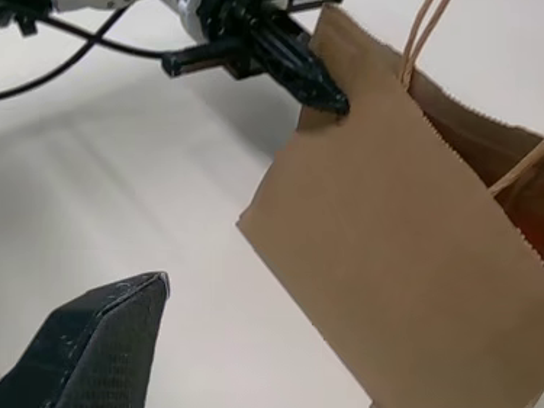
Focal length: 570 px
Tell me the distance from the viewpoint to pixel (x=151, y=259). Give it in centimetres. Return JSON.
Answer: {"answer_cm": 35.4}
How far does the camera sit from pixel (x=229, y=148), in centimetres? Return JSON.
Answer: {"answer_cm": 40.8}
Tell me how far into the scene pixel (x=74, y=243) sits, measured from the camera. Give it in centimetres. Return JSON.
Answer: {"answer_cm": 36.1}
Distance, pixel (x=437, y=182) to pixel (x=131, y=170), in centimetres? Return JSON.
Answer: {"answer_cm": 22.9}
I want to know how far pixel (x=199, y=124) is from the camera. Give it in centimetres. Return JSON.
Answer: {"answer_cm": 42.2}
